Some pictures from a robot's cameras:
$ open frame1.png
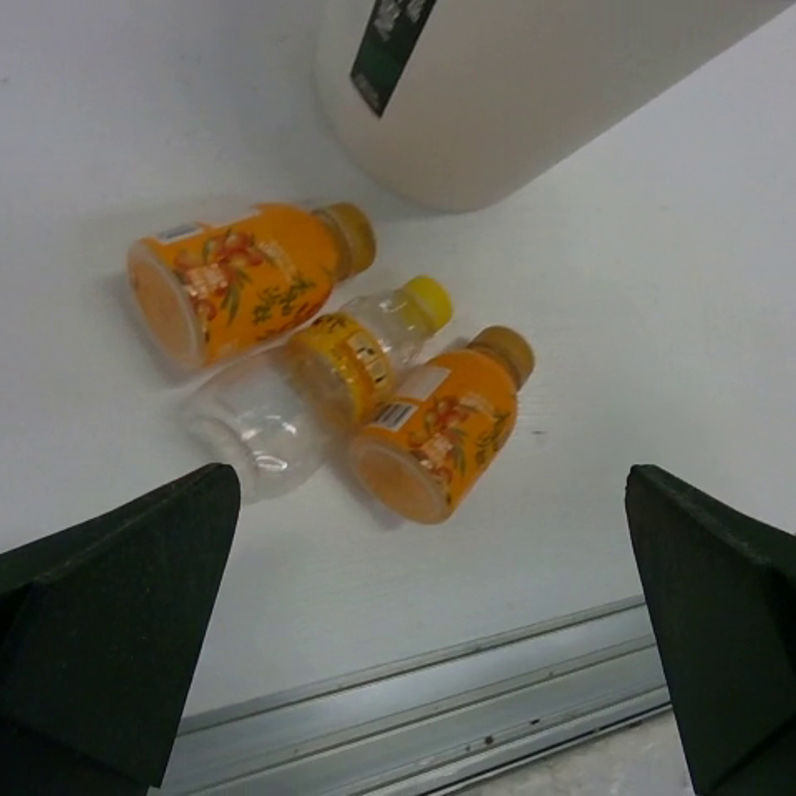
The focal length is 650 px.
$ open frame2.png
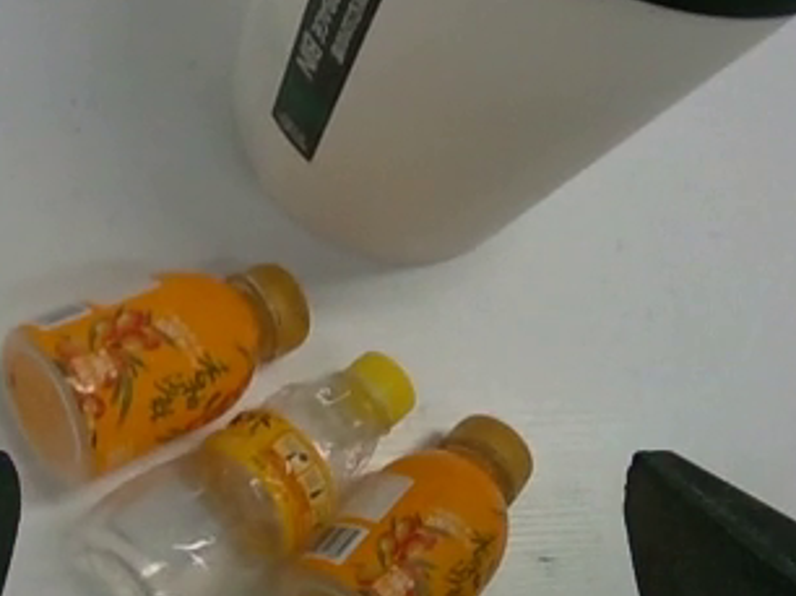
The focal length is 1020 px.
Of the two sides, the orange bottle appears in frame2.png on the left.
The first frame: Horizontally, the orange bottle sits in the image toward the left.
